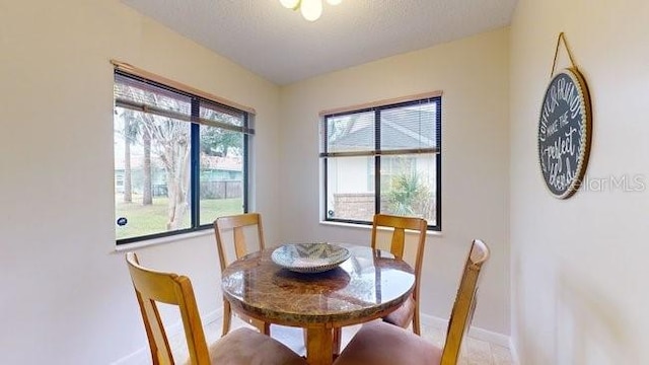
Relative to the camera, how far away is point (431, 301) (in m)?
2.45

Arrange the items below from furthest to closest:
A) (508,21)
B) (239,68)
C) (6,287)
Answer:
1. (239,68)
2. (508,21)
3. (6,287)

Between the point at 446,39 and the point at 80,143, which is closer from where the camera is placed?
the point at 80,143

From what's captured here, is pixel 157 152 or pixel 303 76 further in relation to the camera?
pixel 303 76

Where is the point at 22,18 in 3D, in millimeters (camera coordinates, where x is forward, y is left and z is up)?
(1448, 1548, 840)

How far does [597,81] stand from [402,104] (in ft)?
5.98

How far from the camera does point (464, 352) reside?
81.4 inches

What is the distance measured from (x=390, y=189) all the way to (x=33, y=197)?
2.51m

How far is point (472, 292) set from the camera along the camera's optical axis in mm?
875

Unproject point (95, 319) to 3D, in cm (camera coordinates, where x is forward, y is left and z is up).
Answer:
(173, 140, -84)

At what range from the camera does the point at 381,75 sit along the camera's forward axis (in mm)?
2684

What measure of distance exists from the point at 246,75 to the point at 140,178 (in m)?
1.47

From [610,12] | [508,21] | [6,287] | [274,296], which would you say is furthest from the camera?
[508,21]

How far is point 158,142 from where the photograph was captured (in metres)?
2.20

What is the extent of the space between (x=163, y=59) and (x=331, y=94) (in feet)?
5.07

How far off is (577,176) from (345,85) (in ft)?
7.42

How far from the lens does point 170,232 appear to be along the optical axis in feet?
7.46

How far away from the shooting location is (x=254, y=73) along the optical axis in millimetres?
2984

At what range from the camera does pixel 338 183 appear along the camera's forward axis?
3072mm

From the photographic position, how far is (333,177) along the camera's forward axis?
3109 mm

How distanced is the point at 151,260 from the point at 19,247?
0.71m

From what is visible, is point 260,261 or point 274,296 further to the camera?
point 260,261

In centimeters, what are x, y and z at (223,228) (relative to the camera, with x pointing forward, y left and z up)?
(198, 71, -32)
